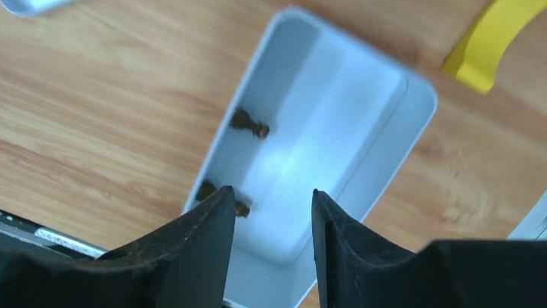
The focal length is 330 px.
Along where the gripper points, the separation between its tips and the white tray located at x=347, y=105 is 0.095 m.
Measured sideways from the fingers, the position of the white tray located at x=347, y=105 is 0.050 m right.
